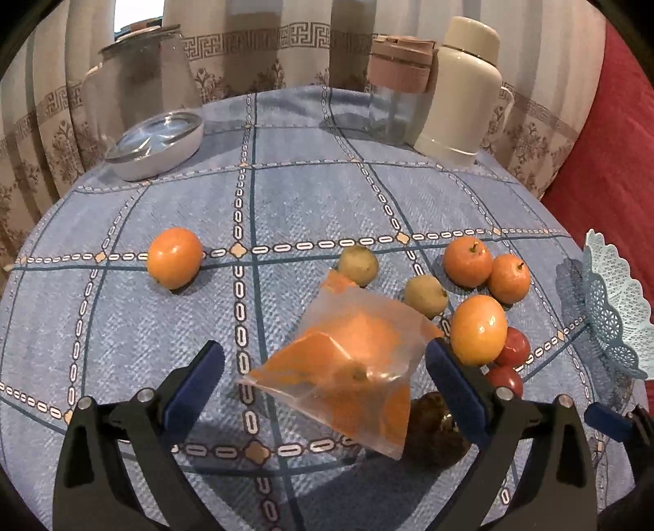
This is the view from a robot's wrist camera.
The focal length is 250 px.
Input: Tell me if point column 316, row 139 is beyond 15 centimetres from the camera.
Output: Yep.
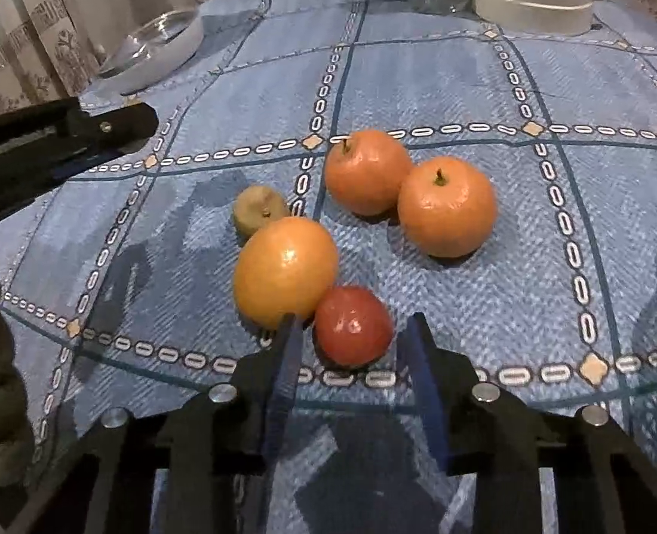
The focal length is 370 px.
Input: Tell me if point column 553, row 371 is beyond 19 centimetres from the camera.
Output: Nope.
